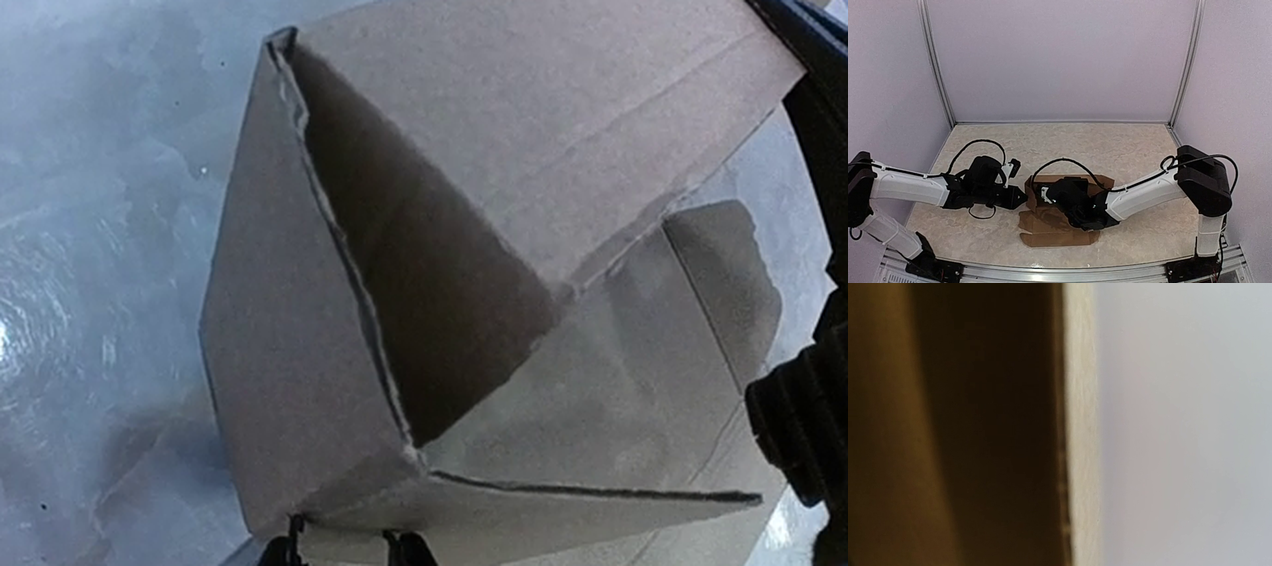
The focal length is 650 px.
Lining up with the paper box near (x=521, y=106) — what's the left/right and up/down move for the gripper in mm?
23 mm to the right / 66 mm up.
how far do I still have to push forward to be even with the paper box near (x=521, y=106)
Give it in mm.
About 18 mm.
